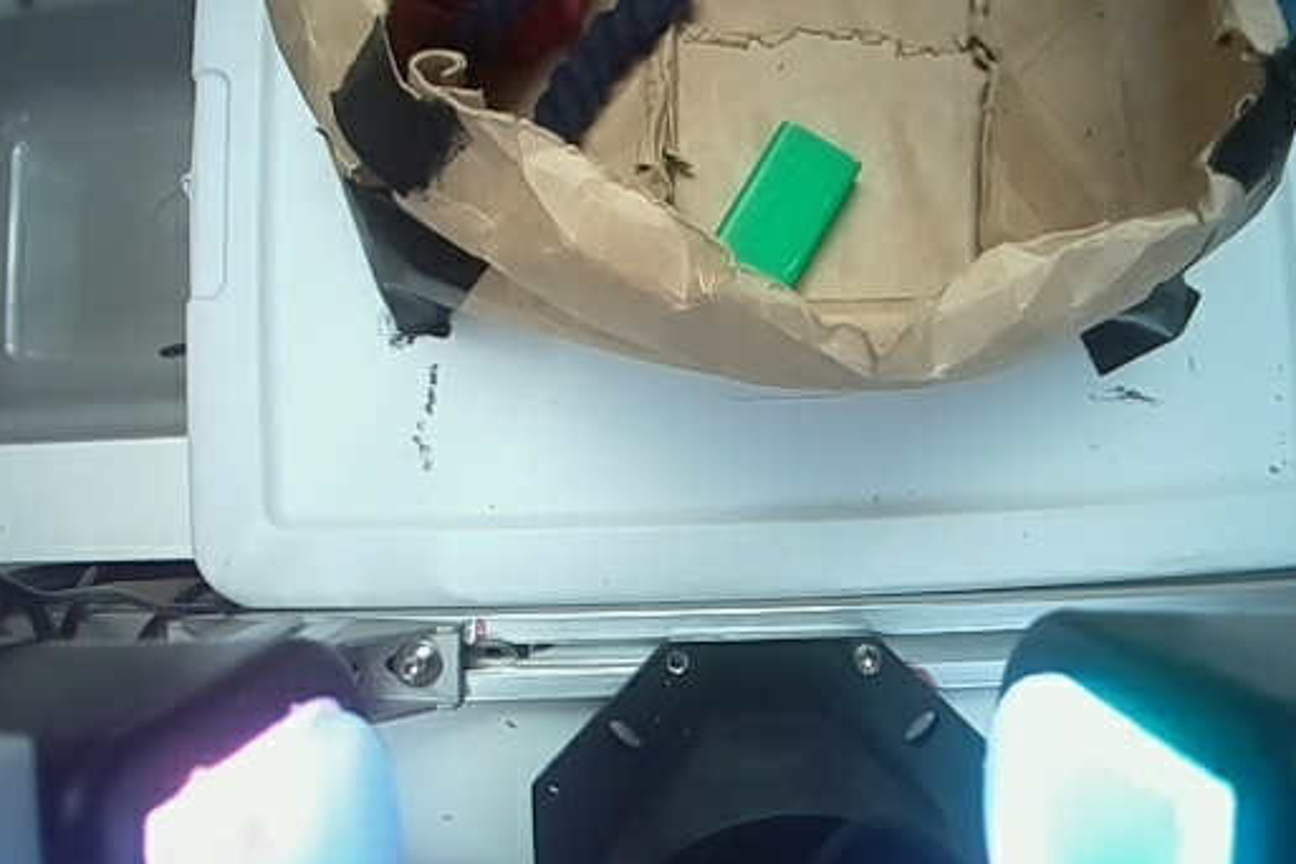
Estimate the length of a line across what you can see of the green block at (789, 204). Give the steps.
Physical span ≈ 3.0 cm
Opposite edges: (746, 180), (829, 228)
Span in the image = √((829 - 746)² + (228 - 180)²) = 96 px
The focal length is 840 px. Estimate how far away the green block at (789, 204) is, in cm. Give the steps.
Depth = focal length × physical span / span in the image = 840 × 3.0 / 96 = 26.2 cm
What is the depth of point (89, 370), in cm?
34.1
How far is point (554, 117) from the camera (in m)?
0.266
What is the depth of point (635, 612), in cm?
27.5
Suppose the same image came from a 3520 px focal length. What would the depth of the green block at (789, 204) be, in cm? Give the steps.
Depth = focal length × physical span / span in the image = 3520 × 3.0 / 96 = 110.0 cm
